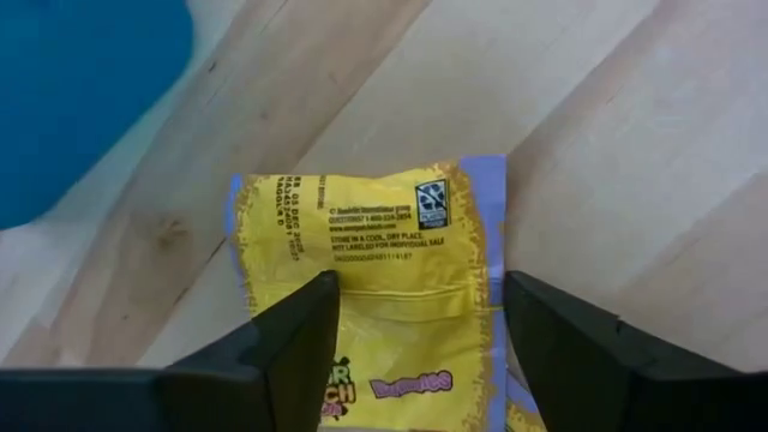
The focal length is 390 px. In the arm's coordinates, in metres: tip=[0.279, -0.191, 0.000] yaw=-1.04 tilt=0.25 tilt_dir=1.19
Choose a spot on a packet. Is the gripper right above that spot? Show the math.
Packet: at (373, 299)
Spot straight below the gripper: (423, 284)
Gap right in the image ≈ -0.015 m
Gap up in the image ≈ -0.005 m
Image right, in the arm's axes = (cos(yaw), sin(yaw)) = (cos(-1.04), sin(-1.04)) = (0.506, -0.862)
Image up, in the arm's axes = (-sin(yaw), cos(yaw)) = (0.862, 0.506)
Move = gap right × image right + gap up × image up = -0.015 × (0.506, -0.862) + (-0.005) × (0.862, 0.506) = (-0.012, 0.010) m
Target = tip + move = (0.279, -0.191) + (-0.012, 0.010) = (0.267, -0.181) m
Distance to move = √((-0.012)² + 0.010²) = 0.016 m
Lined up (within 0.02 m)? 0.016 < 0.02, so yes
